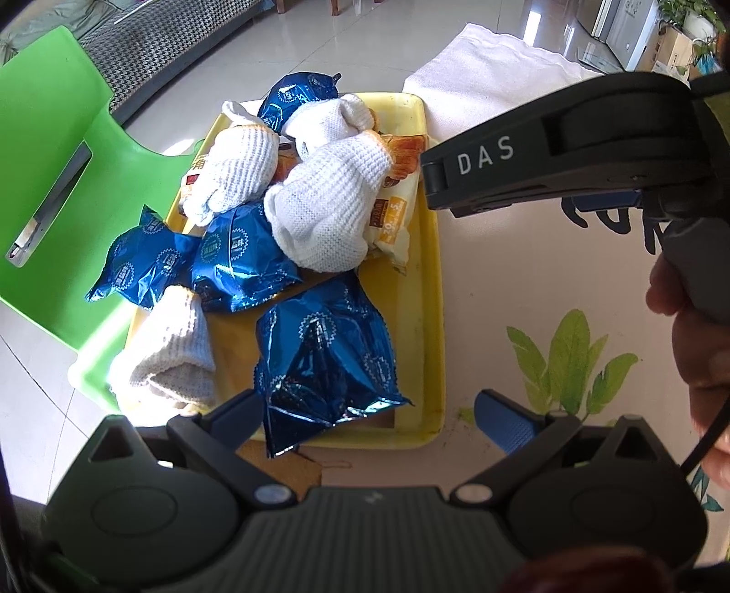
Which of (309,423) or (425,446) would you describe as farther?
(425,446)

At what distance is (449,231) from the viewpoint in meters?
0.257

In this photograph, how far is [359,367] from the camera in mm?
157

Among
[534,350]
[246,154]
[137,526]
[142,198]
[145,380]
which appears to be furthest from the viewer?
[142,198]

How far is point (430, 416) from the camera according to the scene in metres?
0.191

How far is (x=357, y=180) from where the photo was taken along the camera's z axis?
165 millimetres

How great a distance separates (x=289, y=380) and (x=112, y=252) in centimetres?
17.2

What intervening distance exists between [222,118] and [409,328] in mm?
315

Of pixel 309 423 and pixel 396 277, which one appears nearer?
pixel 309 423

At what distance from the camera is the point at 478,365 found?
8.51 inches

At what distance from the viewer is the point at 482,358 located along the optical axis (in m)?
0.218

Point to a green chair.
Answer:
(55,151)

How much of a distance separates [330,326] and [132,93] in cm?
119.7

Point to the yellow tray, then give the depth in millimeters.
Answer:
(429, 292), 221 millimeters

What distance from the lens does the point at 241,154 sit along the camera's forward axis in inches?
7.50

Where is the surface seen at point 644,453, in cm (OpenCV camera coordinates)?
(7.3, 3.7, 6.4)

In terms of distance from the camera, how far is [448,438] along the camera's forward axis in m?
0.197

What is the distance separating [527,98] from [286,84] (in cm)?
25.8

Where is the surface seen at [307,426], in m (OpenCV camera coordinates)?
(-0.035, 0.059, 0.170)
